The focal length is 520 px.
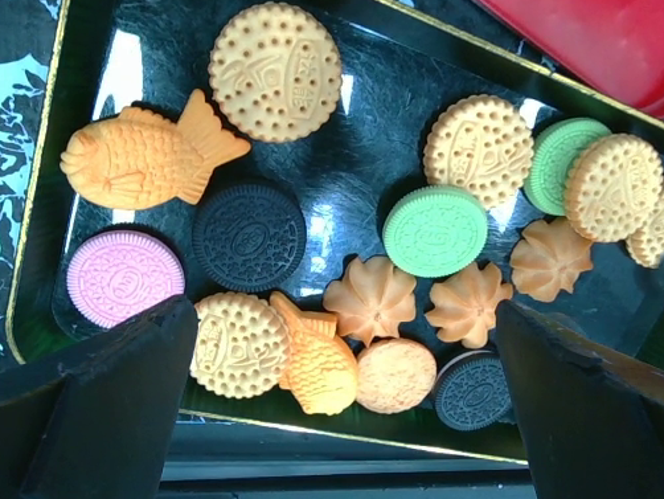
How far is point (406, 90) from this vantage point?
0.670ft

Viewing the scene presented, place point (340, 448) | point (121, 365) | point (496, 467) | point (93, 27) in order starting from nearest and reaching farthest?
1. point (121, 365)
2. point (93, 27)
3. point (340, 448)
4. point (496, 467)

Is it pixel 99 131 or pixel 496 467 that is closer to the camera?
pixel 99 131

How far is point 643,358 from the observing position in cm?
27.7

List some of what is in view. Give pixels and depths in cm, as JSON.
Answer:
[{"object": "tray", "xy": [619, 0], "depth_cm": 20.6}]

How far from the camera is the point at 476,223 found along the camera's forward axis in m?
0.210

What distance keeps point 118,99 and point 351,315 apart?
125mm

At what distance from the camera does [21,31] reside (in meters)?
0.178

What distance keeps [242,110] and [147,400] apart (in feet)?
0.362

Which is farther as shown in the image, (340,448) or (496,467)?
(496,467)

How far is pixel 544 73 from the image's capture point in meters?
0.189

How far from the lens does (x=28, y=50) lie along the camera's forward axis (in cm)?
18.1

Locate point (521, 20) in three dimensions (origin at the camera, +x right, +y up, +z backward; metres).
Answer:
(0.077, 0.093, -0.203)

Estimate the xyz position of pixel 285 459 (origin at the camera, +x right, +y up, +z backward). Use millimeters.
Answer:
(-25, -113, -279)

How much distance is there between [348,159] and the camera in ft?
0.693

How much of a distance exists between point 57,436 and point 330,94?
0.144m

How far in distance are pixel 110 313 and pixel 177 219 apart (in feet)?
0.154

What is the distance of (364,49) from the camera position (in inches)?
7.72
